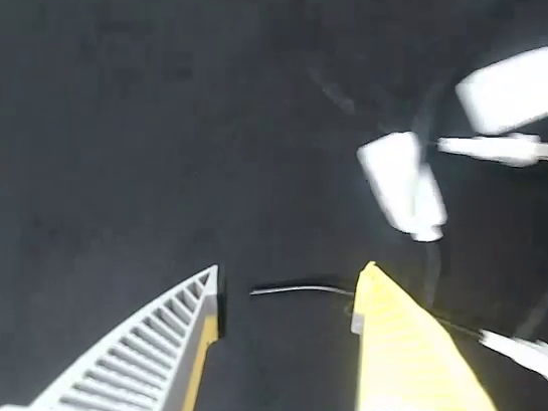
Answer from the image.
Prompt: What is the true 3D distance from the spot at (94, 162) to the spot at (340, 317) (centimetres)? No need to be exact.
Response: 17cm

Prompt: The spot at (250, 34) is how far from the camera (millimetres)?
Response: 260mm

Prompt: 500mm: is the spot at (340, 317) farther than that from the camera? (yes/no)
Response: no

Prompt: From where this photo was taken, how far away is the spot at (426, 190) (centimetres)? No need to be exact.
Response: 23cm

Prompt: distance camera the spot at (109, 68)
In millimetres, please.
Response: 265mm

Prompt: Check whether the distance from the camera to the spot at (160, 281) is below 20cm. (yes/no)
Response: no

